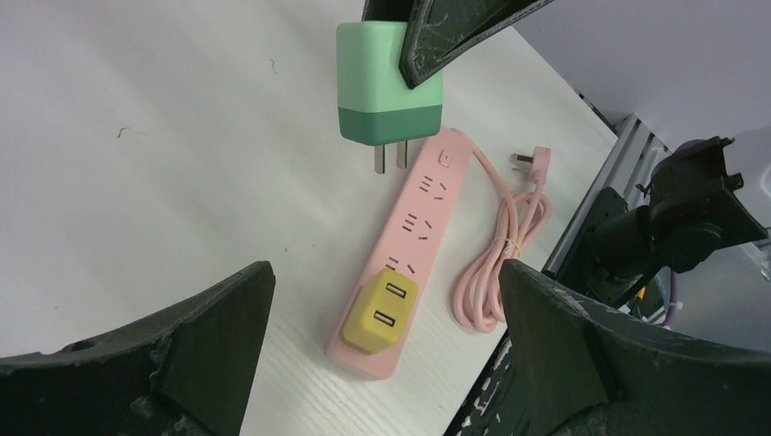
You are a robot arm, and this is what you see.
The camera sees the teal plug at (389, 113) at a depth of 151 mm.
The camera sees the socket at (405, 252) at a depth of 289 mm.
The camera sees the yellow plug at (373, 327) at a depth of 208 mm.
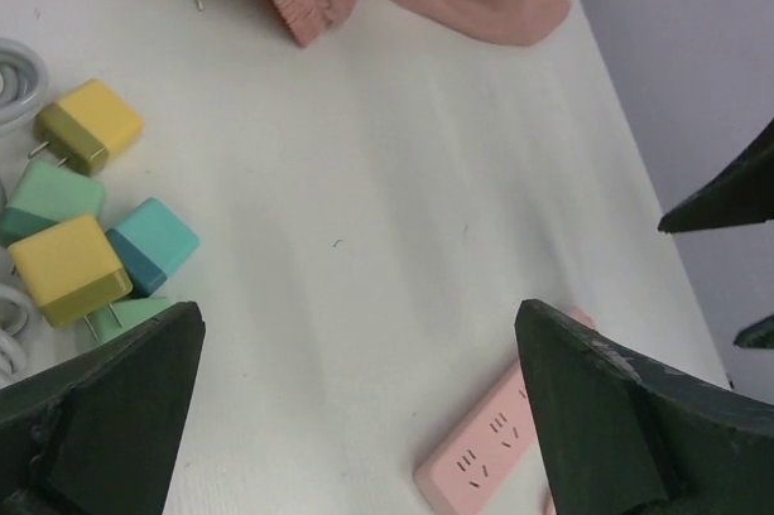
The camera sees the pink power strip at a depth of 365 mm.
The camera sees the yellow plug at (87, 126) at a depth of 305 mm.
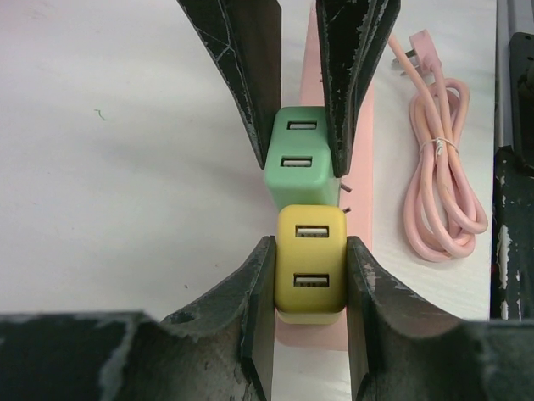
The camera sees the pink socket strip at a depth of 166 mm.
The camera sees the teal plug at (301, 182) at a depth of 137 mm.
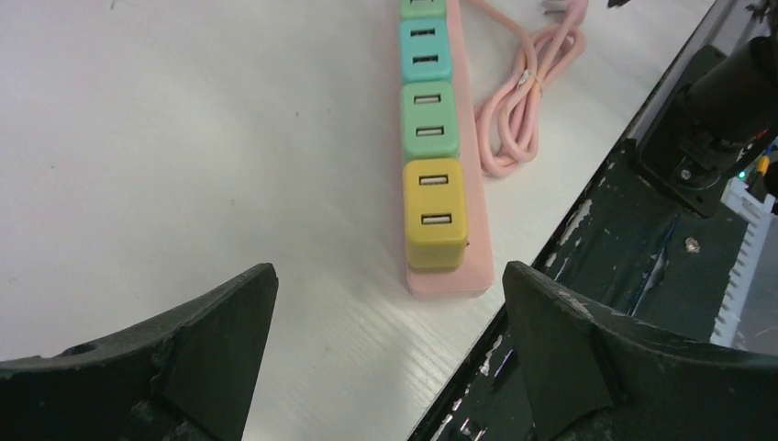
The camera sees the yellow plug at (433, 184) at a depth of 170 mm.
